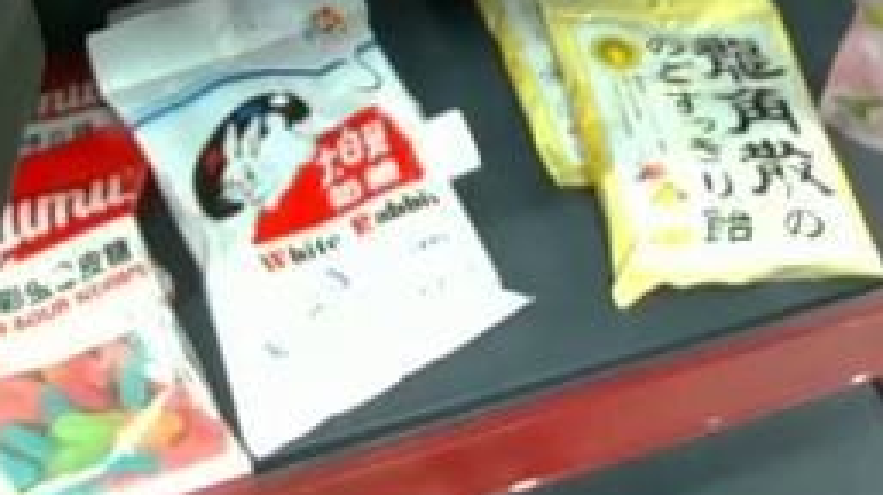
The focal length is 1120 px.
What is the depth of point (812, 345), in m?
0.533
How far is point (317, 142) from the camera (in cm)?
53.4
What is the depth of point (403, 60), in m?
0.634
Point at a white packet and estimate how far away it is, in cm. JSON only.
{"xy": [249, 84], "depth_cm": 55.1}
